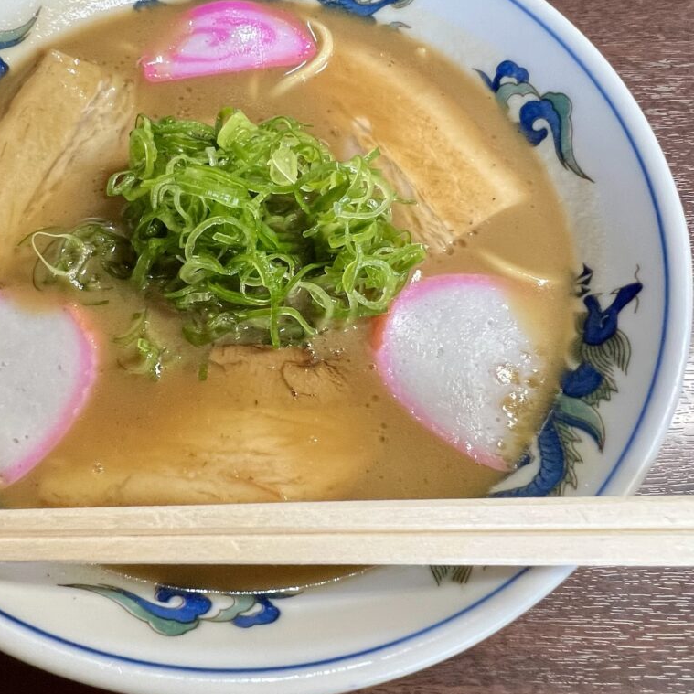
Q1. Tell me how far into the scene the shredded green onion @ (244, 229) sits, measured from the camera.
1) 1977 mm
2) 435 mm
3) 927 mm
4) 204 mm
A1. 4)

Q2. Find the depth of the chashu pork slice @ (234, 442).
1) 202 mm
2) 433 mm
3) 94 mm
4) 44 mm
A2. 1)

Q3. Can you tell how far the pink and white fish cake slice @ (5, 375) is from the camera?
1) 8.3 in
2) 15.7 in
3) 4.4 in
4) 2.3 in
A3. 1)

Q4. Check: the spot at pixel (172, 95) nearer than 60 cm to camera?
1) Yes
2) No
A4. 1)

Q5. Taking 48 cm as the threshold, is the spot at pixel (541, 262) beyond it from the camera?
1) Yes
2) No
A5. 2)

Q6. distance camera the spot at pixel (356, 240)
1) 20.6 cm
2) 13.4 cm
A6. 1)

